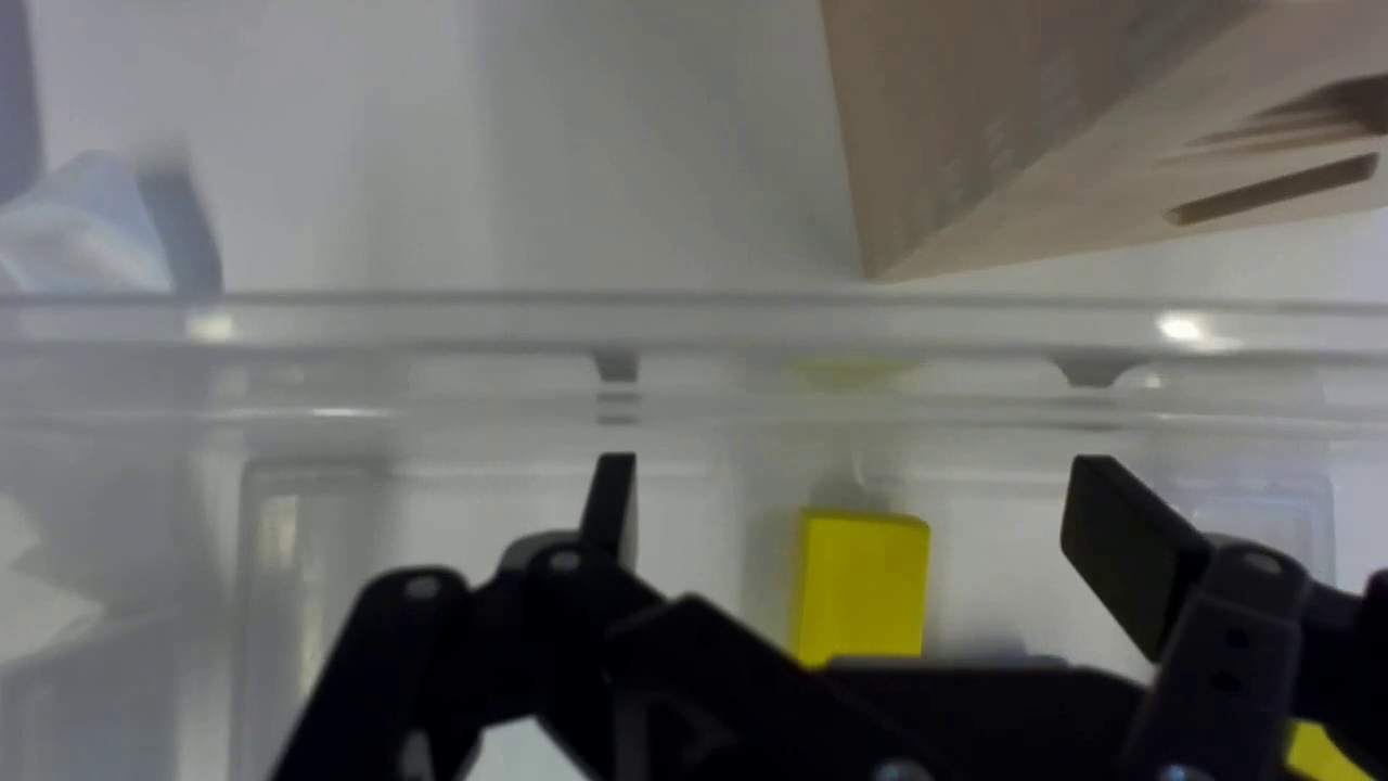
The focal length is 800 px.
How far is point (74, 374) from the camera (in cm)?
19.3
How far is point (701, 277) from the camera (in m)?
0.204
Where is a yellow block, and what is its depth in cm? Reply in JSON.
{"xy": [864, 586], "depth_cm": 19.2}
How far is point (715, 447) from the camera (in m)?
0.203
